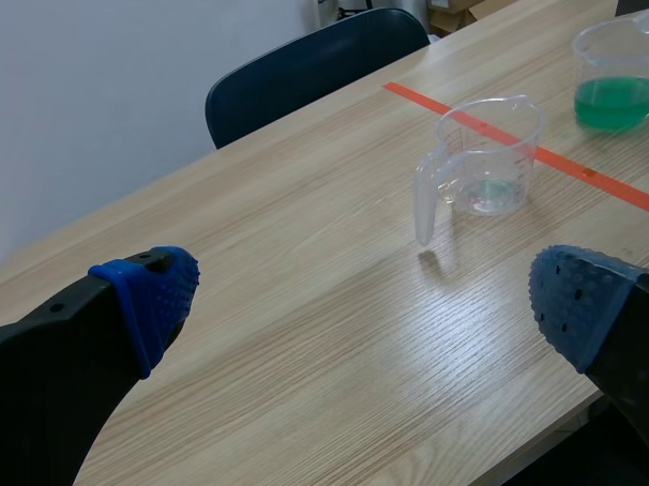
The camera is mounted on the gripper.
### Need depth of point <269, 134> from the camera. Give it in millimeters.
677 mm

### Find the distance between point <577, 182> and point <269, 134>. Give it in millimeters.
446 mm

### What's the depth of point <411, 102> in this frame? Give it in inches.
24.4 in

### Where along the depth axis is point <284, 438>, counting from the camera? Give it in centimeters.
31.0 cm

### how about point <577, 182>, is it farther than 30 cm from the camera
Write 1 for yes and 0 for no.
1

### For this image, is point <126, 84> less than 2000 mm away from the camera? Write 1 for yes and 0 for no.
1

